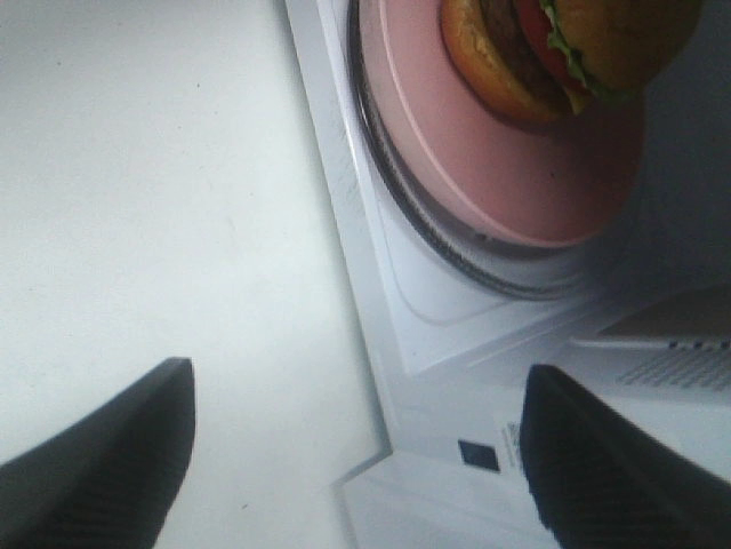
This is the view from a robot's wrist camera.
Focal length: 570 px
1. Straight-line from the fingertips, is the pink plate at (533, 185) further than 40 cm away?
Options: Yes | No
No
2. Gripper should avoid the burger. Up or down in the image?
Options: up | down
down
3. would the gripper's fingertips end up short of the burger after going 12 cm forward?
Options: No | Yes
Yes
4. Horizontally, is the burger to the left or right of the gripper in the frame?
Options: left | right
right
